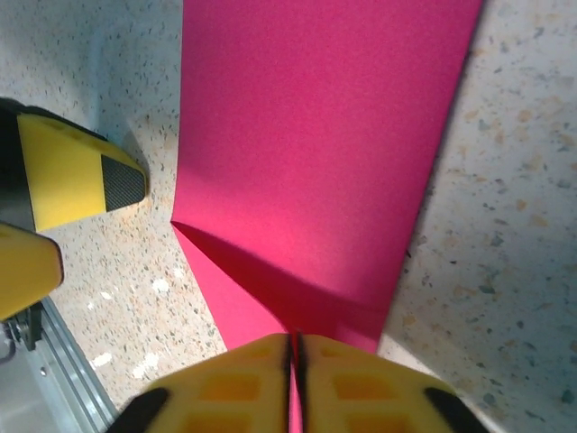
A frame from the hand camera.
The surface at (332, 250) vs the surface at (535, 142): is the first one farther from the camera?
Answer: Yes.
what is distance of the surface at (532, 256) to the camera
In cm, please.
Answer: It's 7.5 cm away.
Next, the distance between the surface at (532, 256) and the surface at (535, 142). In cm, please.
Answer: 2.4 cm
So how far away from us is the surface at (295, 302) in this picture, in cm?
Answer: Looks like 11.4 cm.
